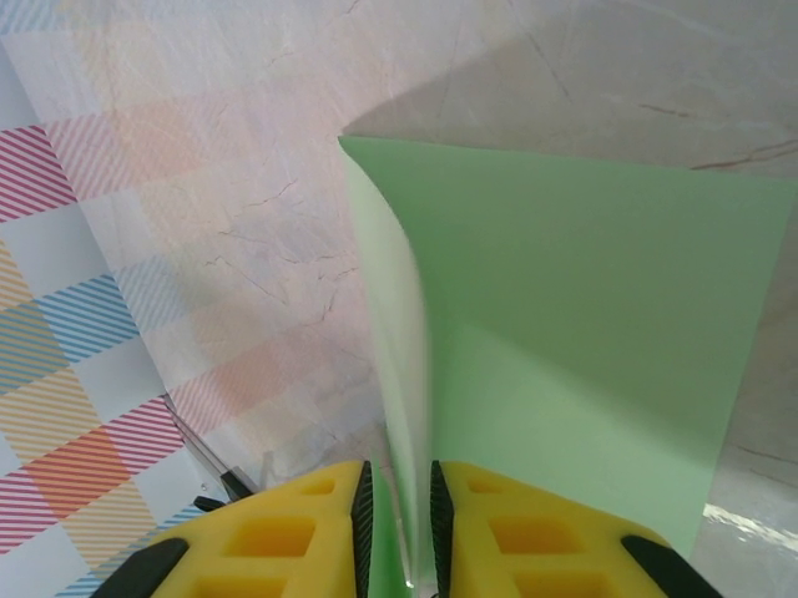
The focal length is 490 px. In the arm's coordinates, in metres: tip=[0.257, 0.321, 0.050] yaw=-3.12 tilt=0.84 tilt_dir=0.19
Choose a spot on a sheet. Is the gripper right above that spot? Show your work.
Sheet: pixel (586, 324)
Where the gripper would land: (523, 387)
Offset right in the picture ~ 0.012 m
Offset up in the picture ~ 0.024 m
Picture right, in the arm's axes = (cos(yaw), sin(yaw)) = (cos(-3.12), sin(-3.12)) = (-1.000, -0.022)
Picture up, in the arm's axes = (-sin(yaw), cos(yaw)) = (0.022, -1.000)
Move = offset right * picture right + offset up * picture up = 0.012 * (-1.000, -0.022) + 0.024 * (0.022, -1.000) = (-0.011, -0.024) m
Goal = tip + move = (0.257, 0.321) + (-0.011, -0.024) = (0.246, 0.297) m
Length of the move = sqrt((-0.011)**2 + (-0.024)**2) = 0.026 m
Lined up (within 0.02 m)? 0.026 >= 0.02, so no
